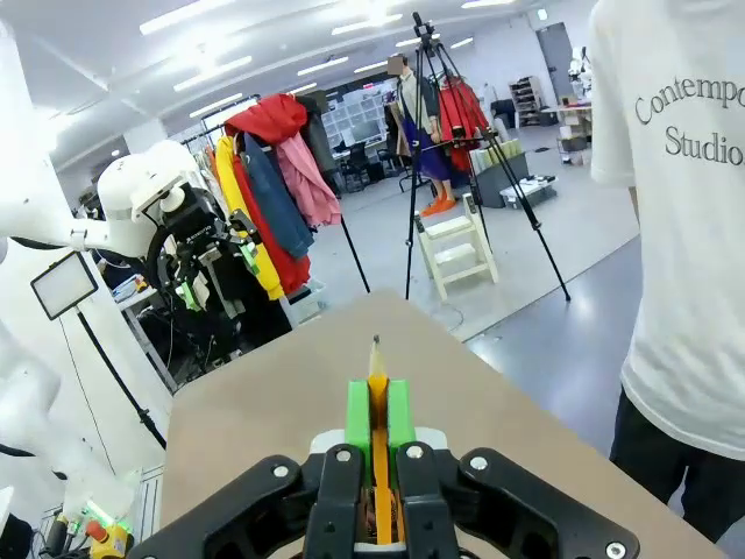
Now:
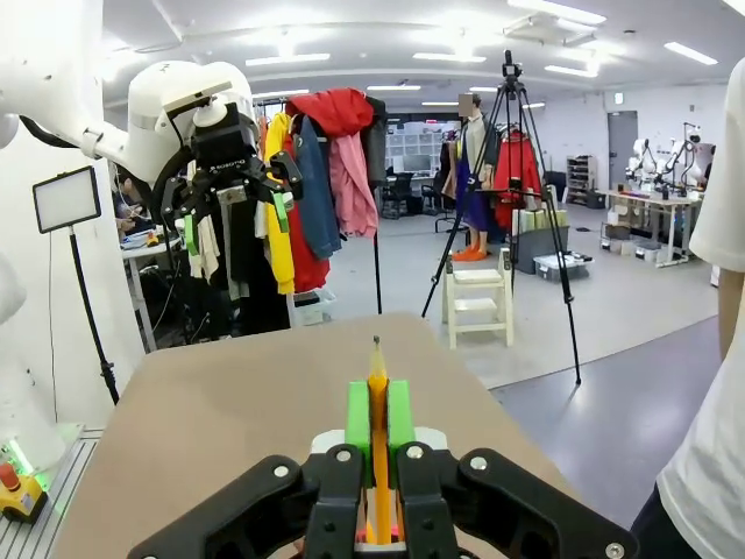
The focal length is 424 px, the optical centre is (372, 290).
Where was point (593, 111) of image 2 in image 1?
[521, 33]
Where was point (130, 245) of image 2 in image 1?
[122, 295]
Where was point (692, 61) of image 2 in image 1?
out of view
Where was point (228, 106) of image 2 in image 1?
[184, 187]
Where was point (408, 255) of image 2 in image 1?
[381, 223]
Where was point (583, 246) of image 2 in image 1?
[545, 166]
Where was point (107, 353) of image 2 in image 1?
[139, 401]
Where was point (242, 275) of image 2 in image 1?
[233, 294]
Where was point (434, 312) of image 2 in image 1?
[419, 271]
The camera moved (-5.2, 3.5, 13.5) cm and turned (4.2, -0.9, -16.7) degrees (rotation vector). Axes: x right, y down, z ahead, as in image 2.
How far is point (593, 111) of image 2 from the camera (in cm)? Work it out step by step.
Match in image 1: (521, 33)
Lens distortion: too large to triangulate
Estimated depth ≈ 559.1 cm
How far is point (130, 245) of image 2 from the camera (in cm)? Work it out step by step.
Match in image 1: (122, 295)
Lens distortion: too large to triangulate
Estimated depth ≈ 260.5 cm
